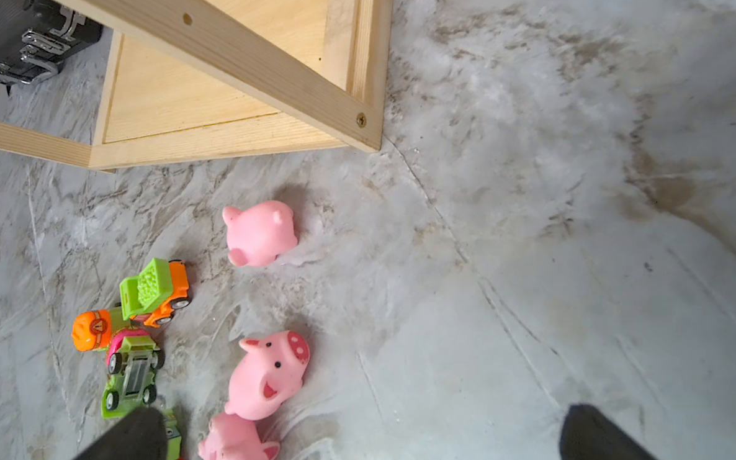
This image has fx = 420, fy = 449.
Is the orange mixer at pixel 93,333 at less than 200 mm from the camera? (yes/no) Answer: No.
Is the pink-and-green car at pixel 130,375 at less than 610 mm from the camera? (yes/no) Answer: Yes.
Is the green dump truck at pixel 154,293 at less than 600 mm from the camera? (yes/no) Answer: Yes.
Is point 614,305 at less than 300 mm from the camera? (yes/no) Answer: Yes.
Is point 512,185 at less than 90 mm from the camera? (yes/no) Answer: No.
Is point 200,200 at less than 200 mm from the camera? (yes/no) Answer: No.
